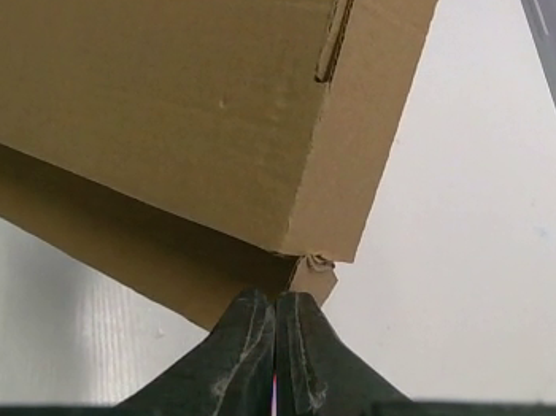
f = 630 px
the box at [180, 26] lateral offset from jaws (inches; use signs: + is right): -1
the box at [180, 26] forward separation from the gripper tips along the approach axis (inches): 3
